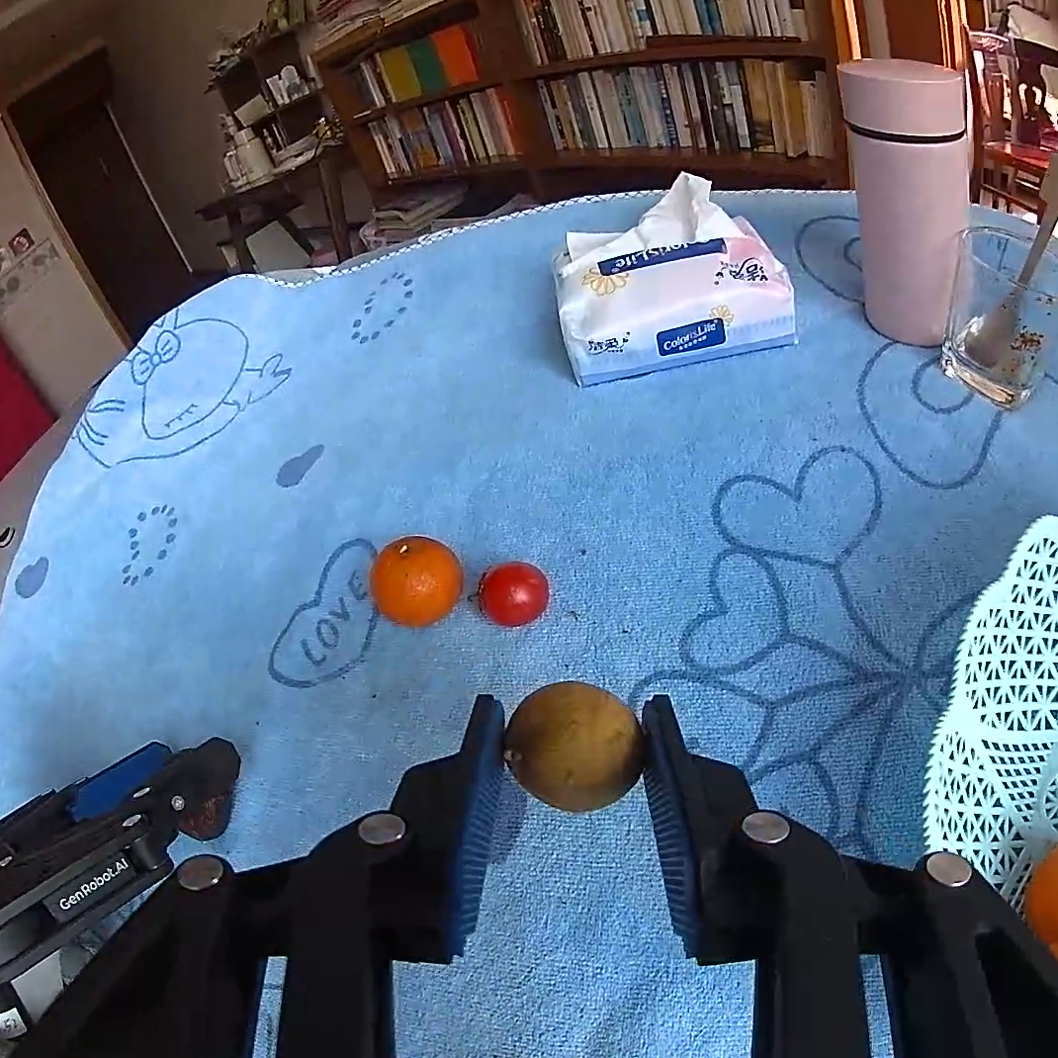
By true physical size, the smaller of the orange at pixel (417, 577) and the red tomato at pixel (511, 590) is the red tomato.
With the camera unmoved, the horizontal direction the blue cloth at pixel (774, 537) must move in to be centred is left.
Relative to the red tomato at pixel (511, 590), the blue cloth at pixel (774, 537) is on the right in the image.
